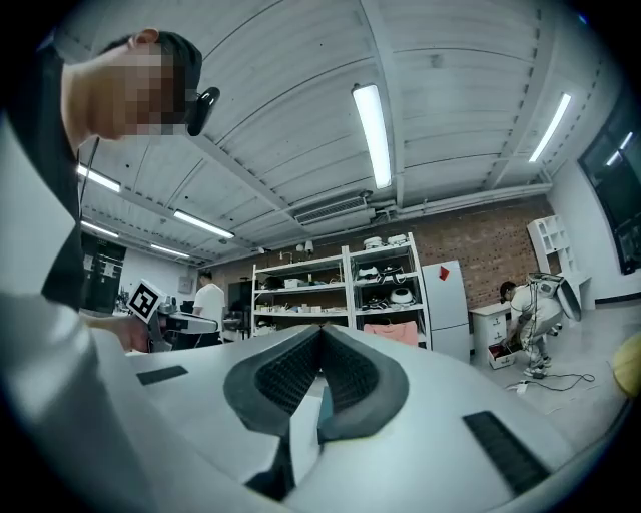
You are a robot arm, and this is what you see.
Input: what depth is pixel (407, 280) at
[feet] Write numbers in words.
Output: Eight feet
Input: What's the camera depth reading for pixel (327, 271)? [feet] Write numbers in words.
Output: Ten feet
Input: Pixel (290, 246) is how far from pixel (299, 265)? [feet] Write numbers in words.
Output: Four feet
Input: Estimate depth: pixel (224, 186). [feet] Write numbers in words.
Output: Seven feet
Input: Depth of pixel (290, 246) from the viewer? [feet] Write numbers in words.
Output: Twelve feet
